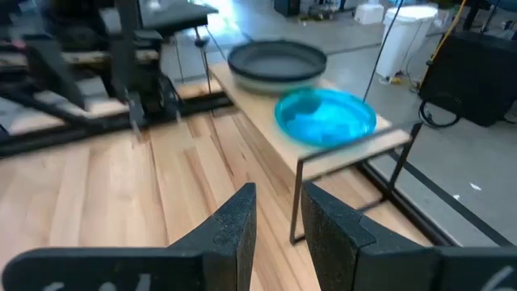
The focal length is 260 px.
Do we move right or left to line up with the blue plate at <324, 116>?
right

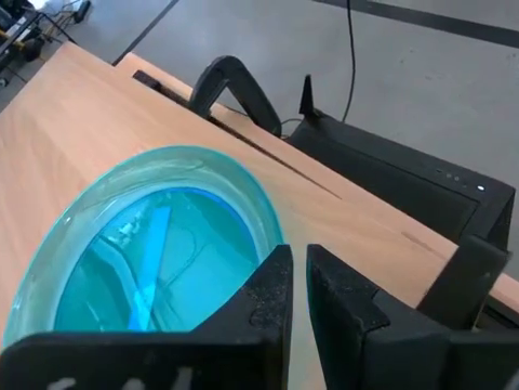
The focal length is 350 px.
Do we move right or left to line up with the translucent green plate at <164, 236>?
left

